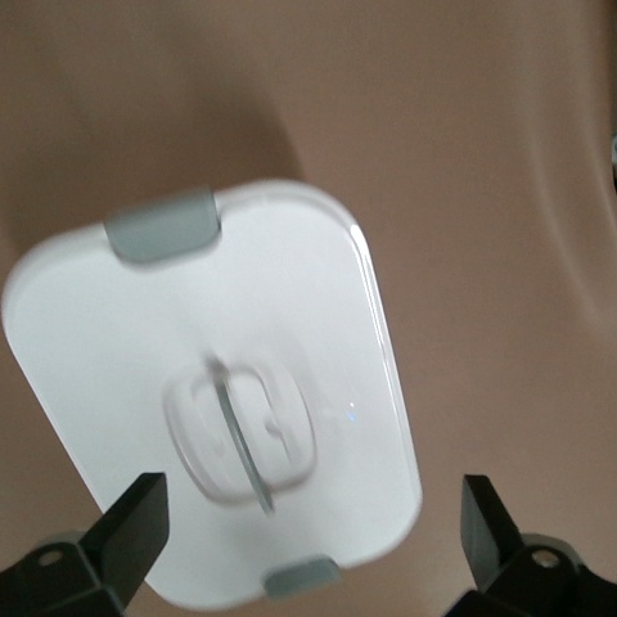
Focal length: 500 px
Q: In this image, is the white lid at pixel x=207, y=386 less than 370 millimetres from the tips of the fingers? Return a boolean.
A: True
